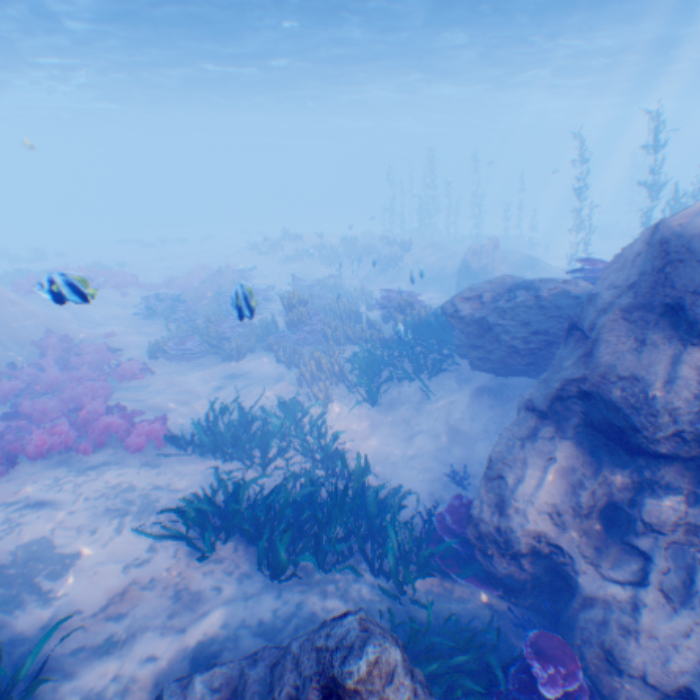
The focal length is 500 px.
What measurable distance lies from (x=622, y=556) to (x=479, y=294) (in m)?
5.96

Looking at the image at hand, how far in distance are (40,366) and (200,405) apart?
619 cm

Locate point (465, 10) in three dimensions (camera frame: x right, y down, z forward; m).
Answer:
(5.12, -15.13, 22.40)

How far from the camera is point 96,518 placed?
826 centimetres

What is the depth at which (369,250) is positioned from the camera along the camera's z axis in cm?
3107

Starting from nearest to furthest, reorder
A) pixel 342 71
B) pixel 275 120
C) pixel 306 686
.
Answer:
1. pixel 306 686
2. pixel 342 71
3. pixel 275 120

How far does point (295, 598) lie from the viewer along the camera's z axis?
705cm

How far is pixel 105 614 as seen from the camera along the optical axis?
6558mm

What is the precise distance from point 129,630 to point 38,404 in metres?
8.82

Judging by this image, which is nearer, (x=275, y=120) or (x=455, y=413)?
(x=455, y=413)

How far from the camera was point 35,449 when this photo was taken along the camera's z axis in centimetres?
1006

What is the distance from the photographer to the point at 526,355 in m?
10.3

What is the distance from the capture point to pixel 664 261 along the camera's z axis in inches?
255

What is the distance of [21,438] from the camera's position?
441 inches

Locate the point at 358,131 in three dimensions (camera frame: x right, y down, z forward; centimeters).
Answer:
(129, -3417, 7822)

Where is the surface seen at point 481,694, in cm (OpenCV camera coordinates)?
(155, 409, 603)

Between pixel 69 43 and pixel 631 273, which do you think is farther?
pixel 69 43

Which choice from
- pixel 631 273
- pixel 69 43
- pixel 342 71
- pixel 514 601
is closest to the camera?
pixel 631 273

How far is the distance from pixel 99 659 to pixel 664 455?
7318 millimetres

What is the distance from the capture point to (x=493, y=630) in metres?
7.06

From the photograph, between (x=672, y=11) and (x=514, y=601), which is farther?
(x=672, y=11)

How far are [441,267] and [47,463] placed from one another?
2198 centimetres

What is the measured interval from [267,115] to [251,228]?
43.8 ft
